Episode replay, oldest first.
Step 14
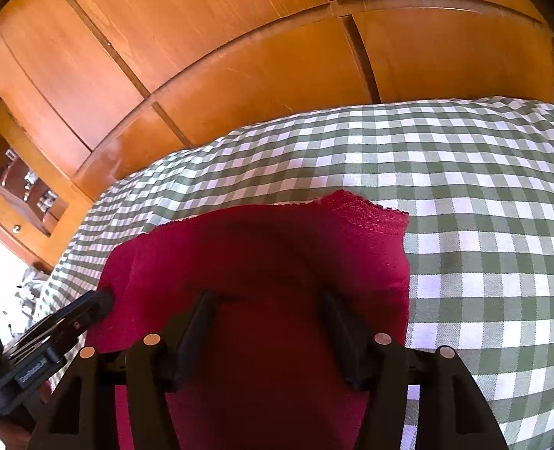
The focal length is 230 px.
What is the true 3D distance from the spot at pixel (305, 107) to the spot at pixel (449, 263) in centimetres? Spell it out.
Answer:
Thirty-two centimetres
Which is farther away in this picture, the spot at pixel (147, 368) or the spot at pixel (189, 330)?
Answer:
The spot at pixel (189, 330)
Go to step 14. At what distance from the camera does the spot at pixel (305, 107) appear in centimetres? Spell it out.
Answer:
Thirty-four centimetres
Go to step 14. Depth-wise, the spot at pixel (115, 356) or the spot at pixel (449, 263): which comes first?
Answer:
The spot at pixel (115, 356)
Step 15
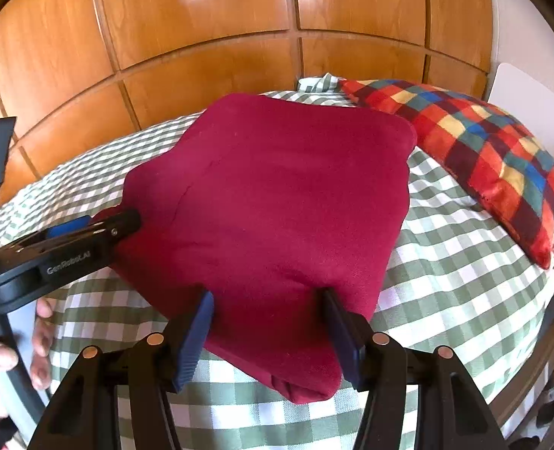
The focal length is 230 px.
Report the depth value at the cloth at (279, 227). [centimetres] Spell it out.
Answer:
Thirteen centimetres
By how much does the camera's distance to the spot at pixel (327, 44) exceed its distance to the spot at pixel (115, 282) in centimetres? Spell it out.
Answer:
Twenty-six centimetres
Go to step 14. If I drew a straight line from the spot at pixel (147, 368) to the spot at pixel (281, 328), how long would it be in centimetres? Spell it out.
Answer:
Six centimetres
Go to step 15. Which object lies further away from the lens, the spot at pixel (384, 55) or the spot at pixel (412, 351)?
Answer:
The spot at pixel (384, 55)
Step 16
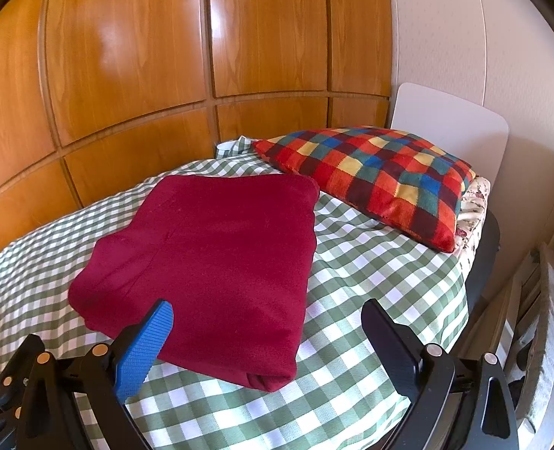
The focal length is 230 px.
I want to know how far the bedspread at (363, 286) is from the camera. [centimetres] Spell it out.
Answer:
Twenty-four centimetres
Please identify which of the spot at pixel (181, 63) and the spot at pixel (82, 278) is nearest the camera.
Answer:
The spot at pixel (82, 278)
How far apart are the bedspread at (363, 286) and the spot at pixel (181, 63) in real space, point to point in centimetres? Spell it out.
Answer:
Fifty-seven centimetres
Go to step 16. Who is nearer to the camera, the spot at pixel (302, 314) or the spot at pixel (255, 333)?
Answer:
The spot at pixel (255, 333)
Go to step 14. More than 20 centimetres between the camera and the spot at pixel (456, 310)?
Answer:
No
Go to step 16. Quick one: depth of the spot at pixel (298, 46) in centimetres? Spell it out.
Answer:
Fifty-five centimetres
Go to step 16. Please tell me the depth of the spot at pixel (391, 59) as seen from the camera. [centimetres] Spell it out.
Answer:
Seventy-six centimetres
